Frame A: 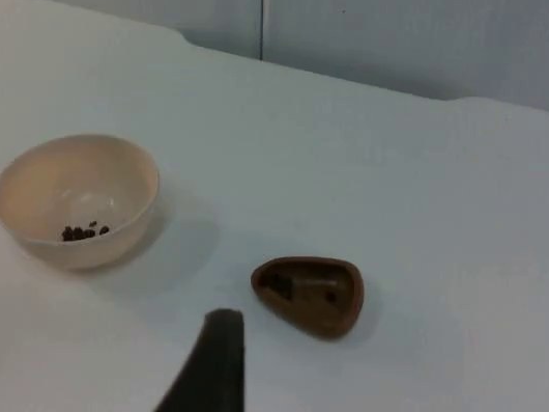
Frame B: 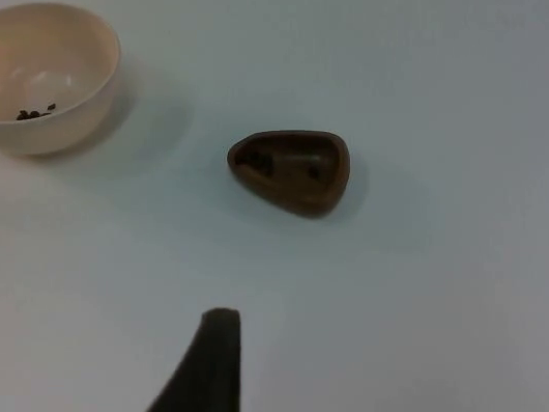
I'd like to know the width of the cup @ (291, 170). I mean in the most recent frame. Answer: about 0.063 m
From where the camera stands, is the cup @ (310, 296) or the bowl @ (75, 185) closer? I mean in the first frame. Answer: the cup
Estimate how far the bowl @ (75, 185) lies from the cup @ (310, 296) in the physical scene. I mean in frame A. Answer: about 0.255 m
